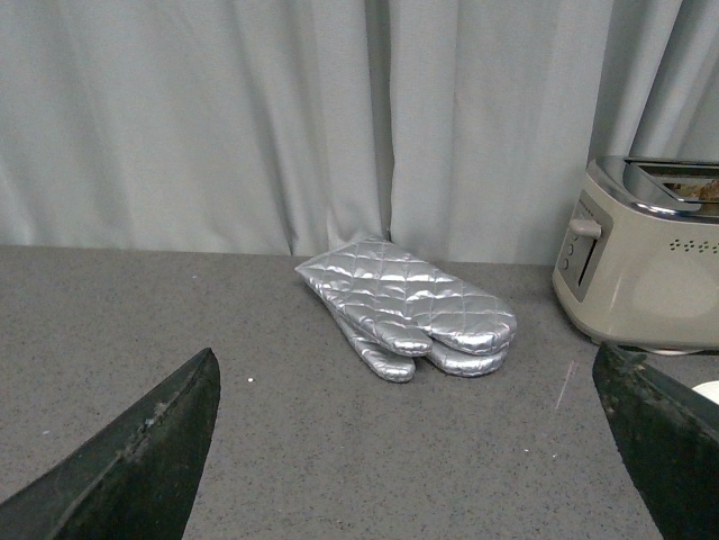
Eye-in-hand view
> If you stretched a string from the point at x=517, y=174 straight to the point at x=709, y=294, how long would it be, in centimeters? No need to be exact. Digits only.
26
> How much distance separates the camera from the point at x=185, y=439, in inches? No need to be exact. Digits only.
3
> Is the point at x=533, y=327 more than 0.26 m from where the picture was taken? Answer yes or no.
yes
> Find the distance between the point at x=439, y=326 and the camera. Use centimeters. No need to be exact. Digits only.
50
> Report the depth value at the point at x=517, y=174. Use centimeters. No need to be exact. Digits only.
61
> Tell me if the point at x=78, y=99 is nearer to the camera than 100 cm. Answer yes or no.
yes
